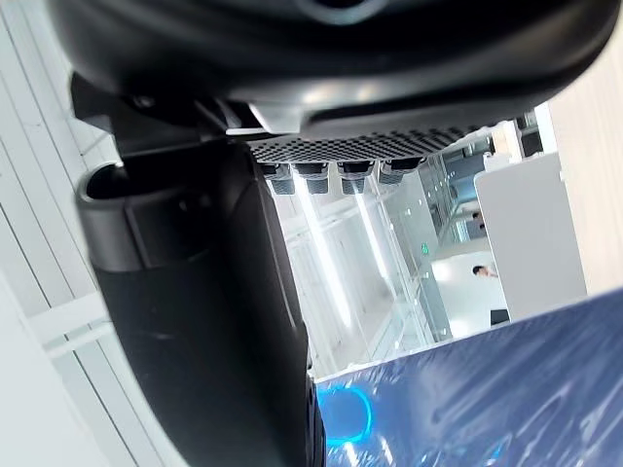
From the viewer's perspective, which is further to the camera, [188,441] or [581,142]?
[581,142]

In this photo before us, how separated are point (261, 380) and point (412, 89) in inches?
2.38

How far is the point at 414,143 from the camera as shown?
8.1cm

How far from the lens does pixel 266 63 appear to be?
0.144ft

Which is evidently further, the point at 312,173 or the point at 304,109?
the point at 312,173

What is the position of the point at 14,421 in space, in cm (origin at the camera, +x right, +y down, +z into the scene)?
(-134.6, 81.7, 124.5)

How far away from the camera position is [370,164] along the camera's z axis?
0.453 ft

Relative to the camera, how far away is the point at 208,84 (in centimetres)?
4.7

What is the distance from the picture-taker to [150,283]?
0.046m

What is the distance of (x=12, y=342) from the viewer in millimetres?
1322

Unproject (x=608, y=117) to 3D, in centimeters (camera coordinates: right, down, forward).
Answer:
(28.0, -11.6, 27.8)

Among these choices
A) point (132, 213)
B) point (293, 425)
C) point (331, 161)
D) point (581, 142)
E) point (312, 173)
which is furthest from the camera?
point (581, 142)

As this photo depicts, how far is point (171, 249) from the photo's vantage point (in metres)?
0.045

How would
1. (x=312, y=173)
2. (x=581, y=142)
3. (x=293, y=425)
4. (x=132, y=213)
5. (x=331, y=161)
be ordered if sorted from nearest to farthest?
1. (x=132, y=213)
2. (x=293, y=425)
3. (x=331, y=161)
4. (x=312, y=173)
5. (x=581, y=142)

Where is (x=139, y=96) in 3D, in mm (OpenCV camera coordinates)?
(-28, -22, 46)

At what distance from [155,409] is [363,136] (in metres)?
0.077

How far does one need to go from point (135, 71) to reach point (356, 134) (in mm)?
47

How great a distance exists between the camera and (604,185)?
1.030 feet

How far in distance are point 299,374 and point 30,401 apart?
6.380 ft

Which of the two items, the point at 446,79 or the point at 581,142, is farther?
the point at 581,142

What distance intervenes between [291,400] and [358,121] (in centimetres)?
6.4

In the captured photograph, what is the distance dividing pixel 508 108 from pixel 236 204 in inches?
2.08

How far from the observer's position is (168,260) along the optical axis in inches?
1.78
